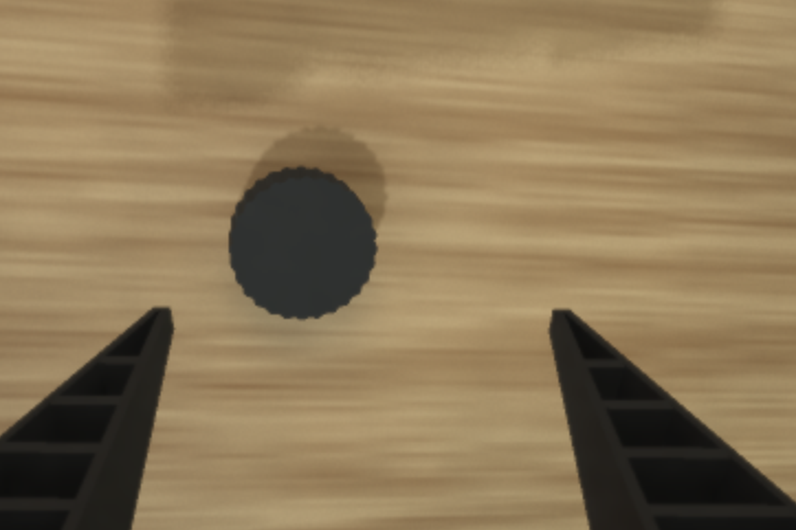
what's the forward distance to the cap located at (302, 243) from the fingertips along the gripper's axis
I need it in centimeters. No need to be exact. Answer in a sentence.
In the gripper's forward direction, the gap from the tips to the cap located at (302, 243) measures 4 cm.
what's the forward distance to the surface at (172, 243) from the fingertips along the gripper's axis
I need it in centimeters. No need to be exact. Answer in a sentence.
In the gripper's forward direction, the gap from the tips to the surface at (172, 243) measures 5 cm.
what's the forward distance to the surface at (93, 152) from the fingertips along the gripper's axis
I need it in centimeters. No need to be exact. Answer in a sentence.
In the gripper's forward direction, the gap from the tips to the surface at (93, 152) measures 5 cm.
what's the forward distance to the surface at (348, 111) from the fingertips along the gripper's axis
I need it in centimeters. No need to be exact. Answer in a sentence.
In the gripper's forward direction, the gap from the tips to the surface at (348, 111) measures 7 cm.
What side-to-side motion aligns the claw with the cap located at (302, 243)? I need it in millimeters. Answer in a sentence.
The TCP must translate sideways to align with the cap located at (302, 243), by 14 mm to the left.
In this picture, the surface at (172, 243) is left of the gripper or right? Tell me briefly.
The surface at (172, 243) is positioned to the gripper's left.
